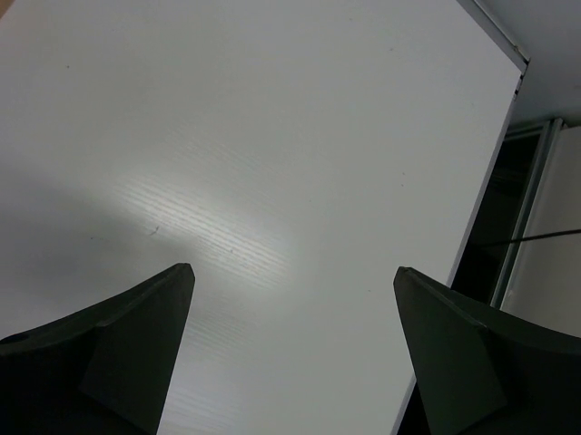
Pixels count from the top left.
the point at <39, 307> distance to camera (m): 0.29
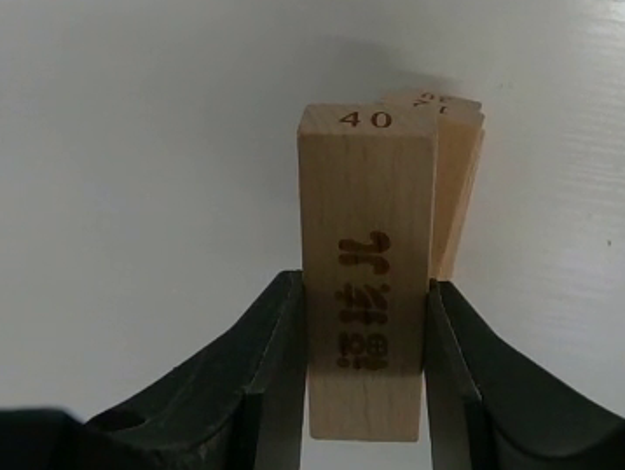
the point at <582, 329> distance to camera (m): 0.25
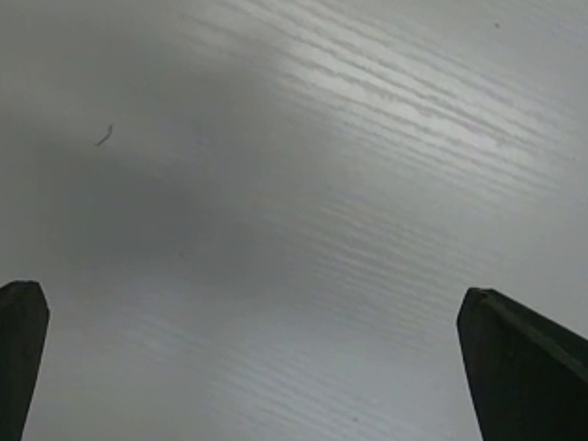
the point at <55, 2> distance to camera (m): 0.28
